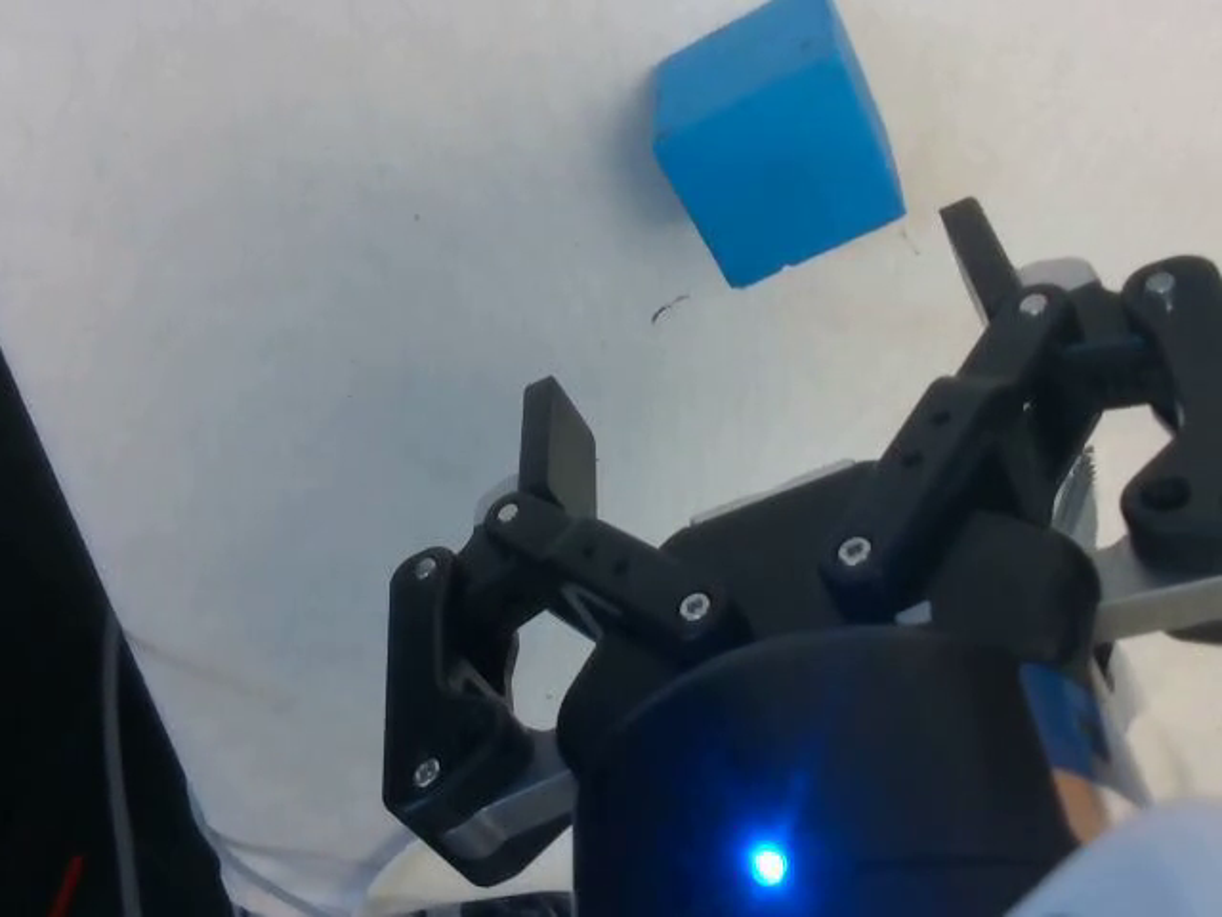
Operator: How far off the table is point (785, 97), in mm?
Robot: about 52 millimetres
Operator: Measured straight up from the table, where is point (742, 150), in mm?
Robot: about 53 millimetres
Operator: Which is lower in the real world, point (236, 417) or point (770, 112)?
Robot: point (236, 417)
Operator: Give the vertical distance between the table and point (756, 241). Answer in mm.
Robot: about 52 millimetres
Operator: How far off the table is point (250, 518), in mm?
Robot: about 0 millimetres
